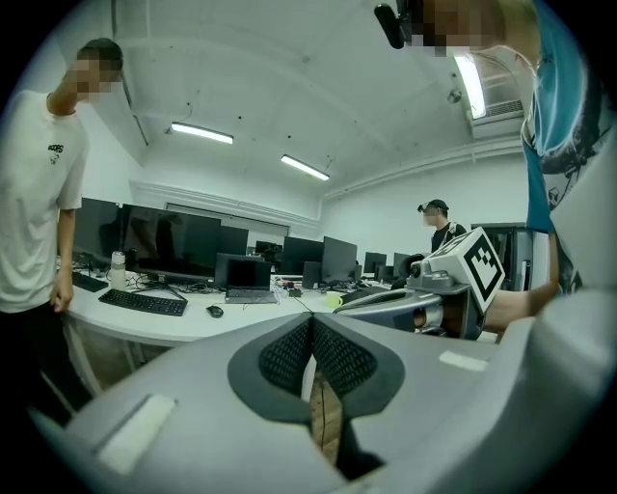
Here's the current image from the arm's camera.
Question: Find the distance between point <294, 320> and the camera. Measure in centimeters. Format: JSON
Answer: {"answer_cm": 9.4}

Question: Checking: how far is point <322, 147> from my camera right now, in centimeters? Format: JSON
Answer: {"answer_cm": 278.2}

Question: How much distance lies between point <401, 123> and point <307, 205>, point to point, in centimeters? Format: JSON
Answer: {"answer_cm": 302.5}

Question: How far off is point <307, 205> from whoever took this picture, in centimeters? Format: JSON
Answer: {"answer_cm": 418.5}

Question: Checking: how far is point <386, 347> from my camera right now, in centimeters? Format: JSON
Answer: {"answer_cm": 5.3}

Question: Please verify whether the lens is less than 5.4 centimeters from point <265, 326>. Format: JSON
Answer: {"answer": false}

